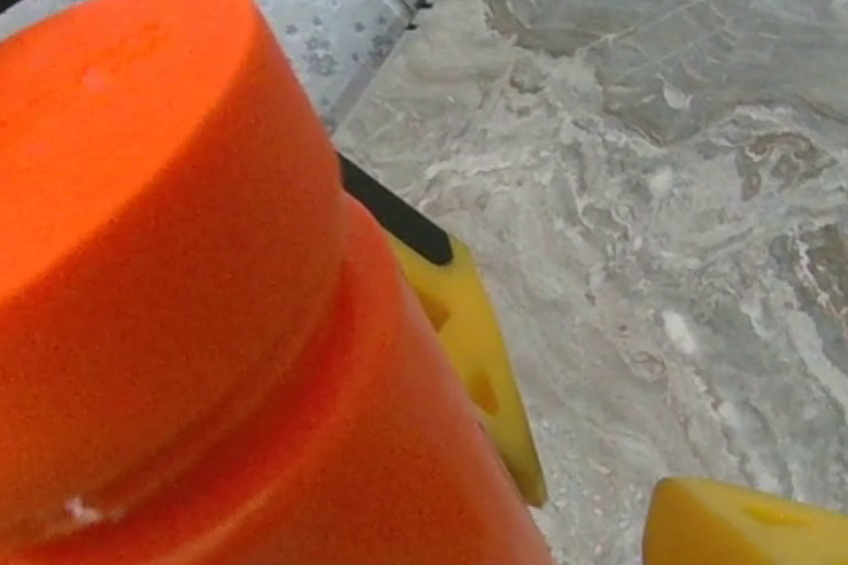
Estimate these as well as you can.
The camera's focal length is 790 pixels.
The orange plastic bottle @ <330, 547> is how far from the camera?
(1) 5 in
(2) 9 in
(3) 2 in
3
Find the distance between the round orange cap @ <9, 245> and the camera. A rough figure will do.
2 in
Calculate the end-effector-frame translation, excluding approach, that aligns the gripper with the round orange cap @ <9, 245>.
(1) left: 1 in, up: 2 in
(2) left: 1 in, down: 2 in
1
